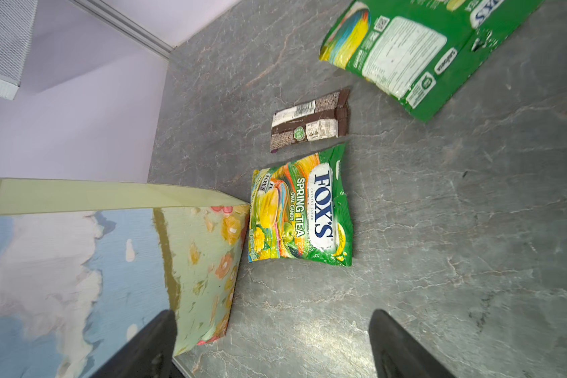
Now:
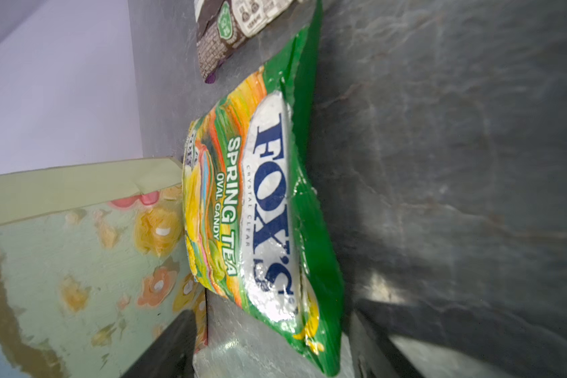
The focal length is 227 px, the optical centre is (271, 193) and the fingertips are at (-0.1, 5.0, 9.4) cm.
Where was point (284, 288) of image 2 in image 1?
[329, 235]
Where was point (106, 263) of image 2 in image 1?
[208, 240]
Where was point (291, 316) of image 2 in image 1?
[331, 245]
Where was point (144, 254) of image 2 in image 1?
[224, 241]
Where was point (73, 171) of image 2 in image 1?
[185, 187]
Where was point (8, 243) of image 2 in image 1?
[168, 217]
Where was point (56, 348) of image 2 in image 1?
[181, 284]
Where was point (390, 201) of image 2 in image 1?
[367, 200]
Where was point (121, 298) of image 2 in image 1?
[210, 265]
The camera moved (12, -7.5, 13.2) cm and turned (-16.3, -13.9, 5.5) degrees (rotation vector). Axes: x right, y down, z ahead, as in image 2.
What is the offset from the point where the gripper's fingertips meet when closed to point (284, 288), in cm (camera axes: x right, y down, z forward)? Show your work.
Same point in image 1: (329, 235)
Lens distortion: small
Corrected for the turn = (329, 235) rotated by (16.3, 13.9, -5.5) degrees = (393, 161)
Parallax in y = 161 − 288 = -127 px
Pixels from centre = 161 − 193 = -32 px
Depth = (focal length × move down − pixels from centre × move ahead) ÷ parallax = (227 × (-7.5) − (-32) × 13.2) ÷ (-127) = (-1702.5 − (-422.4)) ÷ (-127) = -1280.1 ÷ (-127) = 10.1 cm
Right of the camera ≈ 0.6 cm
Down from the camera ≈ 4.0 cm
From the fingertips = (right, down, depth) − fingertips = (0.6, 4.0, 10.1) − (-0.1, 5.0, 9.4) = (0.7, -1.0, 0.7) cm
If I closed now, would that point be between the fingertips? maybe
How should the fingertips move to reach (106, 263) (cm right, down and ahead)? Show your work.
Same point in image 1: (208, 240)
Lens distortion: small
Corrected for the turn = (208, 240) rotated by (16.3, 13.9, -5.5) degrees = (267, 177)
Parallax in x = 267 − 106 = 161 px
Pixels from centre = 267 − 271 = -4 px
Depth = (focal length × move right − pixels from centre × move ahead) ÷ parallax = (227 × 12 − (-4) × 13.2) ÷ 161 = (2724 − (-52.8)) ÷ 161 = 2776.8 ÷ 161 = 17.2 cm
Right of the camera ≈ -12.6 cm
Down from the camera ≈ 5.0 cm
From the fingertips = (right, down, depth) − fingertips = (-12.6, 5.0, 17.2) − (-0.1, 5.0, 9.4) = (-12.5, 0.0, 7.8) cm
If I closed now, would that point be between the fingertips? no
